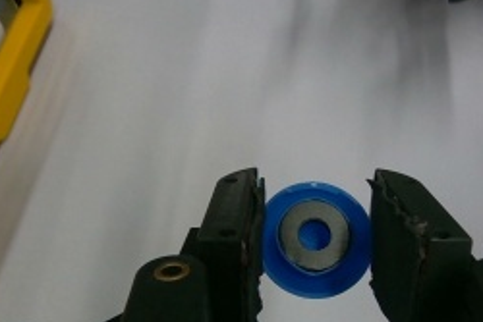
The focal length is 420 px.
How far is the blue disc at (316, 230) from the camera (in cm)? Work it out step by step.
Actual size ≈ 2.5 cm
Edge pixels: (316, 182), (316, 297)
Apparent size = 297 - 182 = 115 px
Depth = focal length * actual size / apparent size = 420 * 2.5 / 115 = 9.1 cm
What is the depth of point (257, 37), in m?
0.33
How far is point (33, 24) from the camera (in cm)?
31.4
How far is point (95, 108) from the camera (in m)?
0.31
